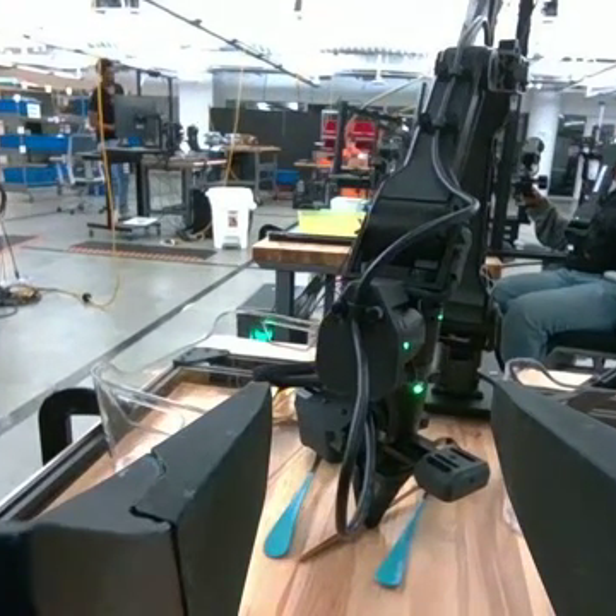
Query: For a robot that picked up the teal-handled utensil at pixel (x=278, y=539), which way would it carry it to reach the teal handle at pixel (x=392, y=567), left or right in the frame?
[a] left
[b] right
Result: b
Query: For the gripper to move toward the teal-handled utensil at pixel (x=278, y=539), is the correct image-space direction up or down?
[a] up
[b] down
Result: b
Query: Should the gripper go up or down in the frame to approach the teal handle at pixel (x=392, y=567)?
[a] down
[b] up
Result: a
